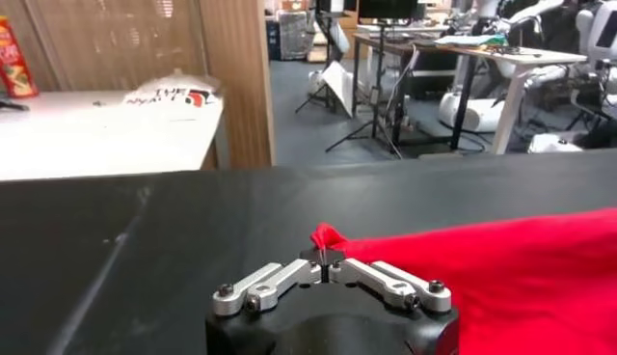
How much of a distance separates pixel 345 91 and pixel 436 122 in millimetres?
939

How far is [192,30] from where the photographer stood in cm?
112.7

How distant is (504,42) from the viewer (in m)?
1.636

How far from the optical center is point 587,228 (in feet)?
0.759

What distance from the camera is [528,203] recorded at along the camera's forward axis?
41.6 centimetres

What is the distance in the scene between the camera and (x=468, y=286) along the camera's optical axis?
23.2 cm

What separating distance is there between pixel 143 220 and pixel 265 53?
22.91 inches

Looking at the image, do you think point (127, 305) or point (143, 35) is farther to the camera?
point (143, 35)

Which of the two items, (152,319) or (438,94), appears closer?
(152,319)

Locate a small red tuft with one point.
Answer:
[327,238]

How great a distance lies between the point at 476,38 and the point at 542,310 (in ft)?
6.027

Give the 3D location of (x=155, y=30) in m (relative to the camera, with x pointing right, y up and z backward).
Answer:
(-0.529, 0.510, -1.085)

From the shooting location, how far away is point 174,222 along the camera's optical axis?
0.385 meters

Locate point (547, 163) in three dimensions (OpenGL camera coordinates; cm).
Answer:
(38.8, 2.4, -51.1)

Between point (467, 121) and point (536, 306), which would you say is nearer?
point (536, 306)

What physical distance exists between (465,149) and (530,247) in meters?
2.507

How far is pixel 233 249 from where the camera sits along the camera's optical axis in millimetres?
344

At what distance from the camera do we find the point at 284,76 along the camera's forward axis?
485.0 centimetres
